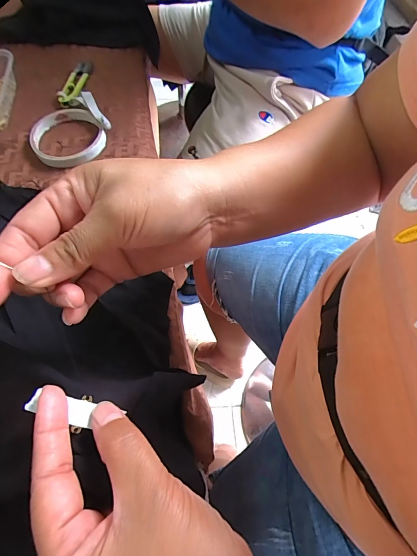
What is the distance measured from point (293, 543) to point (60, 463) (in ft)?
0.972

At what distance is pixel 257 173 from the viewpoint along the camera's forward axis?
0.647 feet

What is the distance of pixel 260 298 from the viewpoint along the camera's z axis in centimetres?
46.2

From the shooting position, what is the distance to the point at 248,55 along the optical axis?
0.585 meters

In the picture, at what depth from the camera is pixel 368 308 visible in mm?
209

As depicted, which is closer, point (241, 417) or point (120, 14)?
point (120, 14)

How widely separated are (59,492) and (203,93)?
853 mm

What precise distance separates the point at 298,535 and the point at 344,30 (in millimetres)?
604

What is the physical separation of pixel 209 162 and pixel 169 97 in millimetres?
1515

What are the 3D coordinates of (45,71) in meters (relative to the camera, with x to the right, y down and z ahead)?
(-0.230, -0.291, 0.463)

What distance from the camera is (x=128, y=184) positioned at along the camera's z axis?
6.40 inches

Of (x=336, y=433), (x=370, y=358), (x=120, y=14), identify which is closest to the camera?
(x=370, y=358)

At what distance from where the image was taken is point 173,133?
136.4 centimetres

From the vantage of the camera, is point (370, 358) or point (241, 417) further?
point (241, 417)

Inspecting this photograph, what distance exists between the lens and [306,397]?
0.265 m

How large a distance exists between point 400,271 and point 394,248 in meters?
0.013

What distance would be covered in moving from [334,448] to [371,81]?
0.275m

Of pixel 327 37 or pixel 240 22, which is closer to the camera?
pixel 327 37

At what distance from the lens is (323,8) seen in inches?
15.62

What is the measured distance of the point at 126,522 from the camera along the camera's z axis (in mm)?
129

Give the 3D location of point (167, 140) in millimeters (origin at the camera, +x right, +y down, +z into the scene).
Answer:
(-169, -561, 1340)

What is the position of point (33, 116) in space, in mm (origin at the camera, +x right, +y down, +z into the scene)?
(-218, -202, 410)

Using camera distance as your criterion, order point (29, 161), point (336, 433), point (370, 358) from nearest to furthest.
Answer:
point (370, 358)
point (336, 433)
point (29, 161)
